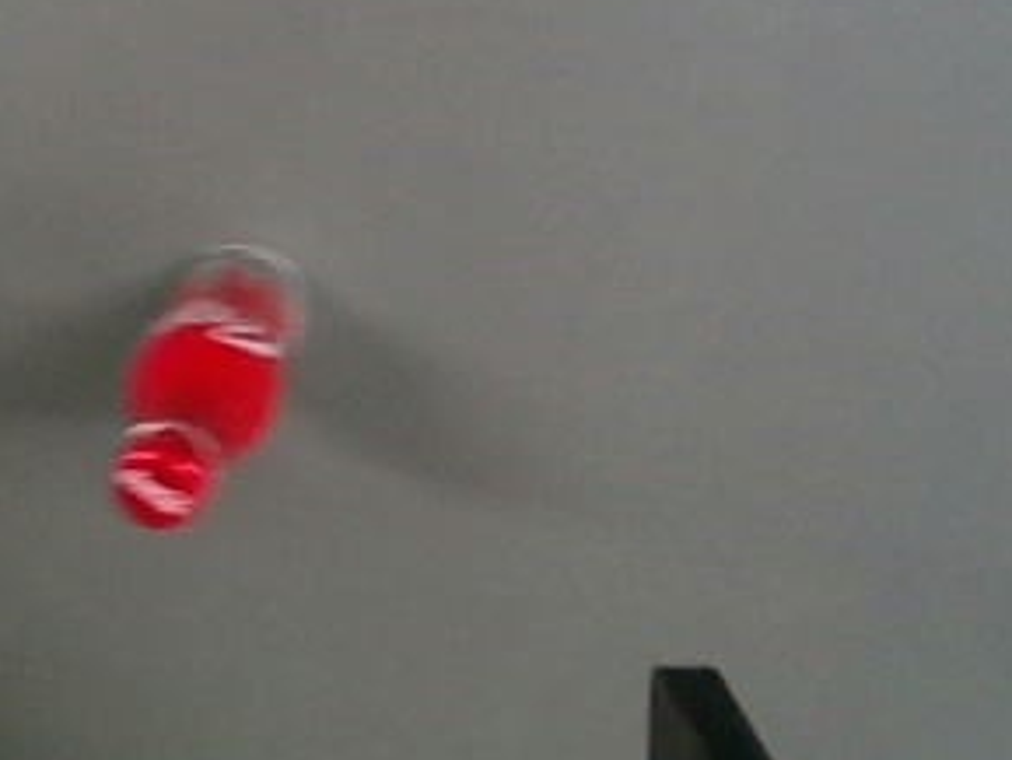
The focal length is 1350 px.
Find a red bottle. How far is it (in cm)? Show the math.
Pixel: (208, 369)
Edge pixels: (129, 363), (276, 411)
Apparent size = √((276 - 129)² + (411 - 363)²) = 155 px
Actual size ≈ 5.3 cm
Depth = focal length × actual size / apparent size = 1350 × 5.3 / 155 = 46.2 cm
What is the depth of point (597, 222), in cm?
56.5
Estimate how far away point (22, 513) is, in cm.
61.3
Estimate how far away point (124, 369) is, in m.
0.59
